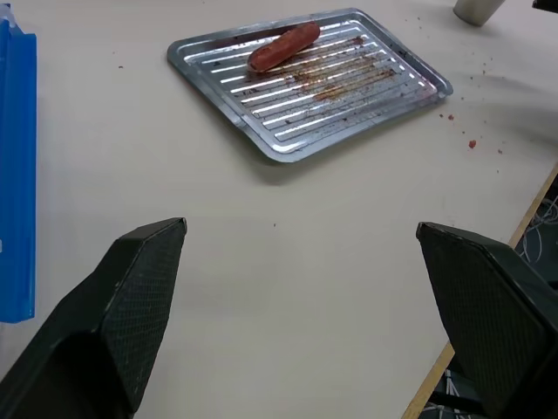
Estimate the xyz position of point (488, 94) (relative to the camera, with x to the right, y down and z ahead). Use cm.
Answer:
(24.1, -13.4, 38.2)

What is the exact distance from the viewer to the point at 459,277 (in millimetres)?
79

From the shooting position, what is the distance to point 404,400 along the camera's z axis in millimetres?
180

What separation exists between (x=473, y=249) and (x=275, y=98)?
0.784 feet

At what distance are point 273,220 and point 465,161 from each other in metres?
0.20

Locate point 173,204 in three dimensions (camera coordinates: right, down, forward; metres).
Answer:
(-0.064, -0.005, 0.212)

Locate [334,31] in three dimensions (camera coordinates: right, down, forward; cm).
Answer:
(6.3, -19.8, 37.0)

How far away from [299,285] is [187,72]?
19.0cm

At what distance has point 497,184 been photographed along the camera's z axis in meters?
0.30

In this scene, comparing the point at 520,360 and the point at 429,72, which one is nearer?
the point at 520,360

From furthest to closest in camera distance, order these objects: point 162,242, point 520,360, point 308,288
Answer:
point 308,288
point 162,242
point 520,360

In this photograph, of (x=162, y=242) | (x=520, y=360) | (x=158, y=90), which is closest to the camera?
(x=520, y=360)

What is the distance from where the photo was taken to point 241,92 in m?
0.28

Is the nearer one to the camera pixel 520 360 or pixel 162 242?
pixel 520 360

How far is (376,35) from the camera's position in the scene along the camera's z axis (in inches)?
15.22

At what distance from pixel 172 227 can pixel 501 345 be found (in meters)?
0.08

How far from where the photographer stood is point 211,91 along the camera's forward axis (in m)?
0.27

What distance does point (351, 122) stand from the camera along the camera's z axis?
0.28m

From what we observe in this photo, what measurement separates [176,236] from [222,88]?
0.21 m

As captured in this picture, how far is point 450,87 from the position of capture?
350 millimetres

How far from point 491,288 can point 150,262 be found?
0.07 meters

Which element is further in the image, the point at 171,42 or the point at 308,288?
the point at 171,42

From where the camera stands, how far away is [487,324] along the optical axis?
0.07 meters
